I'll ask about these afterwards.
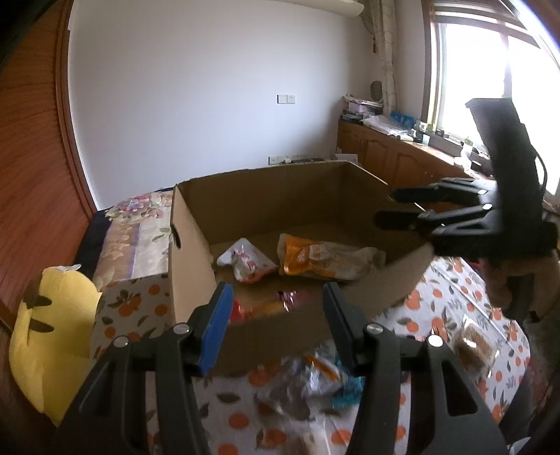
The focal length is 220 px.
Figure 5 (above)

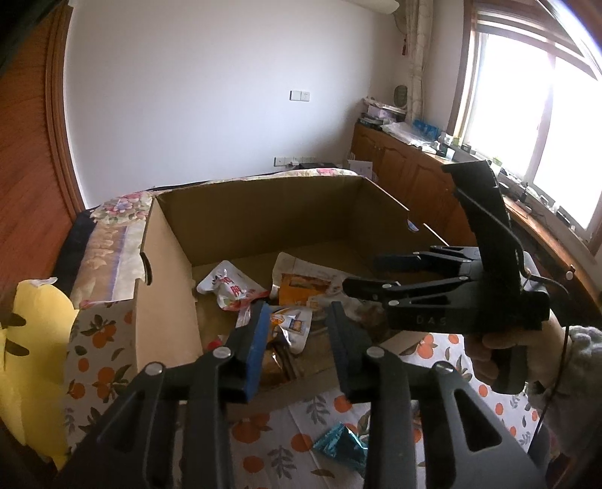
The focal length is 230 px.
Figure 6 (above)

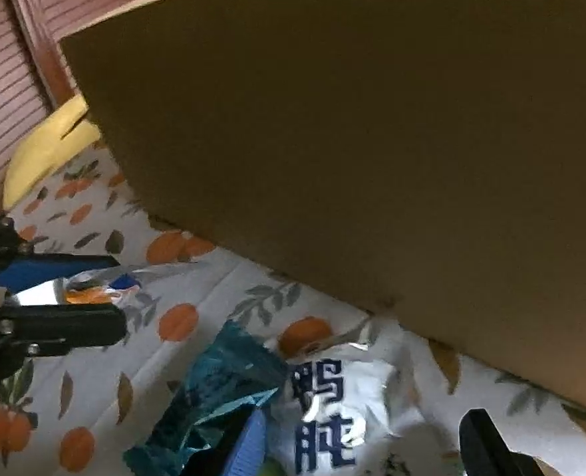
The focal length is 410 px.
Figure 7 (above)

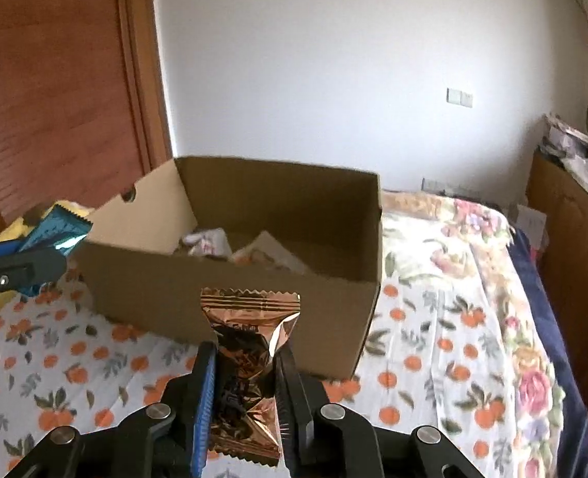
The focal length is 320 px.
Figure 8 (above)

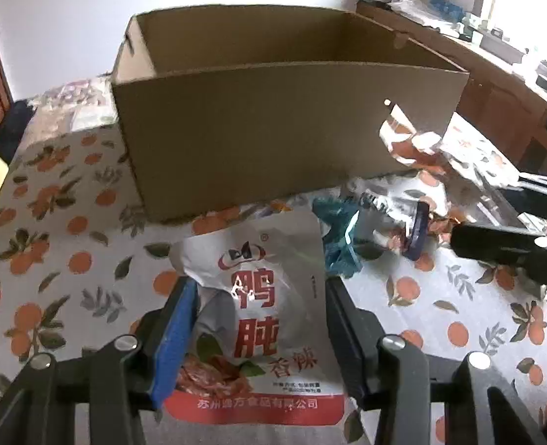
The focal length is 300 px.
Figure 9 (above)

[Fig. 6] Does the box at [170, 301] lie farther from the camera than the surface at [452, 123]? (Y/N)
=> N
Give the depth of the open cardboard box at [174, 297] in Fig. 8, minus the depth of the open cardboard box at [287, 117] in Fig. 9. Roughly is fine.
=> 7 centimeters
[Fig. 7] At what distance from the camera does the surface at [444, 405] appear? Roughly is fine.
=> 12 centimeters
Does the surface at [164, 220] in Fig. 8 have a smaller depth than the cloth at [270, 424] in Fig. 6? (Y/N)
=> N
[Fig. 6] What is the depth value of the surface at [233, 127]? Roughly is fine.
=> 157 centimeters
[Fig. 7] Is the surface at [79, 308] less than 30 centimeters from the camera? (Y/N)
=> Y
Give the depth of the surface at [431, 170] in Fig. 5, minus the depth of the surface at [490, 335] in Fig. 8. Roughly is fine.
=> 82 centimeters
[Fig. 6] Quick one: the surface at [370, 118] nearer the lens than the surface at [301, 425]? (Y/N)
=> N
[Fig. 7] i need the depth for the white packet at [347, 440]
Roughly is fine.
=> 10 centimeters
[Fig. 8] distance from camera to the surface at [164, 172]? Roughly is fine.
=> 43 centimeters
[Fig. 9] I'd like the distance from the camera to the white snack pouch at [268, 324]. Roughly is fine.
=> 11 centimeters
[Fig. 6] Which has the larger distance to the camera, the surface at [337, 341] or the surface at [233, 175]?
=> the surface at [233, 175]
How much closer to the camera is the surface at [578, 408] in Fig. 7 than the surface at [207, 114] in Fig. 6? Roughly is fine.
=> 132 centimeters
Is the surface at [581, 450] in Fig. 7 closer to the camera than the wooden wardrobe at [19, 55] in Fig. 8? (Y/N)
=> Y
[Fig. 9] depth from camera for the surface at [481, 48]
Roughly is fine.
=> 120 centimeters
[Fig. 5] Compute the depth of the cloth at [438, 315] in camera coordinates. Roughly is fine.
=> 24 centimeters
